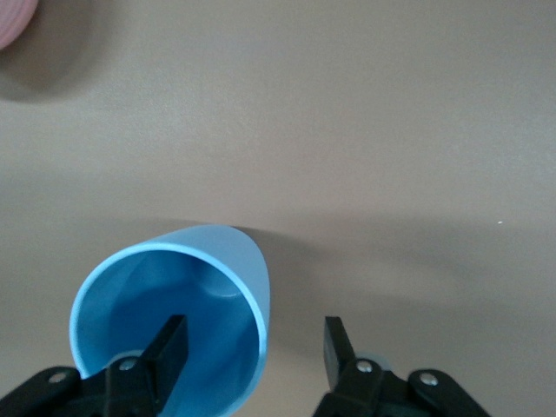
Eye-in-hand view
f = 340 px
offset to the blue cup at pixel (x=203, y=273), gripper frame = left: 2in; up: 0in; forward: 3in
